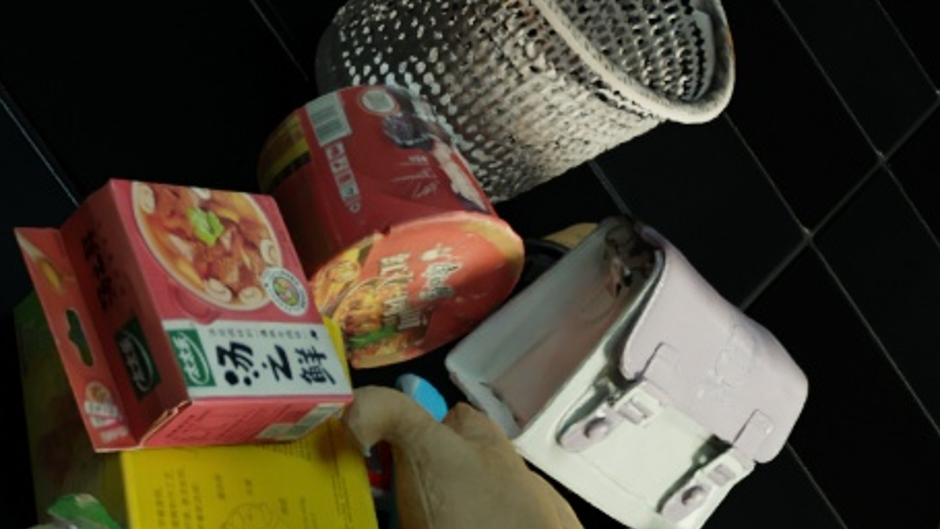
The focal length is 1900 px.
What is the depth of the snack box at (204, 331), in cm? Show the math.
Edge pixels: (127, 179), (228, 445)
Real size ~ 12.9 cm
Size in pixels = sqrt((228 - 127)**2 + (445 - 179)**2) = 285 px
Depth = focal length * real size / size in pixels = 1900 * 12.9 / 285 = 86.0 cm
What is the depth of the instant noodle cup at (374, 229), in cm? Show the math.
Edge pixels: (320, 94), (456, 340)
Real size ~ 15.6 cm
Size in pixels = sqrt((456 - 320)**2 + (340 - 94)**2) = 281 px
Depth = focal length * real size / size in pixels = 1900 * 15.6 / 281 = 105.5 cm
